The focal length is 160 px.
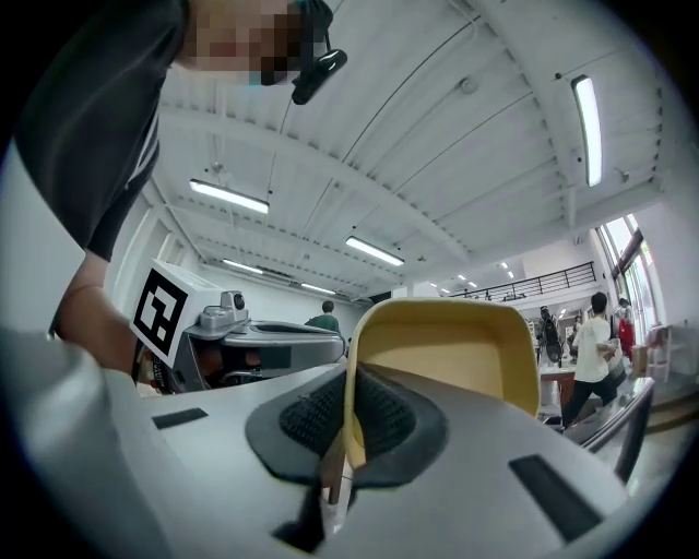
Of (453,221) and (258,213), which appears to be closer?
(453,221)

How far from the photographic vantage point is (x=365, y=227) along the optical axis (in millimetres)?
2868

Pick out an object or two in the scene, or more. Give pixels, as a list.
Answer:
- container [448, 351]

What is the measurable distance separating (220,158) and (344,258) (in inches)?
121.85

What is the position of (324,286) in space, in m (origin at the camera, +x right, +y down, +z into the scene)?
(-0.876, 0.205, 5.351)

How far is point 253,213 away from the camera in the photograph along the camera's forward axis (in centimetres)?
281.1

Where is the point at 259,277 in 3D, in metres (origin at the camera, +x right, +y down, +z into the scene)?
(-3.128, -0.084, 5.185)

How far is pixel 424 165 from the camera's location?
1.57 meters

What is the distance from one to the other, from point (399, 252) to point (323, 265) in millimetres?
2248

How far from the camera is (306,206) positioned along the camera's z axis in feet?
8.38

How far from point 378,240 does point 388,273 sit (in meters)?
1.45

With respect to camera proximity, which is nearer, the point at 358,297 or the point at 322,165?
the point at 322,165

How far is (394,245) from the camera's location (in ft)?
10.64

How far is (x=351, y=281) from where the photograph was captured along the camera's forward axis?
217.67 inches

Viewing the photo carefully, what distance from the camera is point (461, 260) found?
3.12m

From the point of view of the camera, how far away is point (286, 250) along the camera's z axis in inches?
162.82

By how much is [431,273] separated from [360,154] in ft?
10.12

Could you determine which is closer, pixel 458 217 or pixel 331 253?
pixel 458 217
